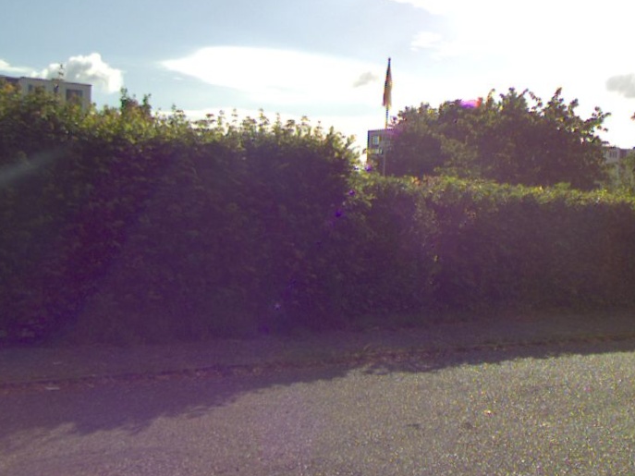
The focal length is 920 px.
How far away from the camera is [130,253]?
9.50 m

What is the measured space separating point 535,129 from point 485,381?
2387cm

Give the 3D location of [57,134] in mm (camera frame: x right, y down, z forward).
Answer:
(-2499, -958, 8795)

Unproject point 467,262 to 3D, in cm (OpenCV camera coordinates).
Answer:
(214, 35, 1320)

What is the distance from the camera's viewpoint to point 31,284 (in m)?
8.75

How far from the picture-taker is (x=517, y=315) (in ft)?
43.4

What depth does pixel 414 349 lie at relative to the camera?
9.88 m

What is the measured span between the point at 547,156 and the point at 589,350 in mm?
20112

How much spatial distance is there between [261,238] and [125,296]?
71.5 inches

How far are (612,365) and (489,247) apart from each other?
12.3 ft

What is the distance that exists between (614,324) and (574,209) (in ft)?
7.53

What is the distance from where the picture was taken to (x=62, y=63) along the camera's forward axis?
31.0 feet

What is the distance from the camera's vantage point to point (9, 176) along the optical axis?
8.65m

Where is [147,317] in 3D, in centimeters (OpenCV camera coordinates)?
(-177, 79, 949)

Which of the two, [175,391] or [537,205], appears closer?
[175,391]

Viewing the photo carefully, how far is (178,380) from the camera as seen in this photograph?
777cm

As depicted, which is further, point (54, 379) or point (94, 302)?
point (94, 302)

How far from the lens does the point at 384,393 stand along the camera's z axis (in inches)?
299

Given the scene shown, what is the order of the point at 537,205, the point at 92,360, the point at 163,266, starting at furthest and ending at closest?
the point at 537,205, the point at 163,266, the point at 92,360

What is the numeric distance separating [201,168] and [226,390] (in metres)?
3.19

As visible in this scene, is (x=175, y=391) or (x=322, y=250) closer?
(x=175, y=391)

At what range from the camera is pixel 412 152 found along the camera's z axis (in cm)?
4649

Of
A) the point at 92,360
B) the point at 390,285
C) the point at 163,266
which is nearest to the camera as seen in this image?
the point at 92,360
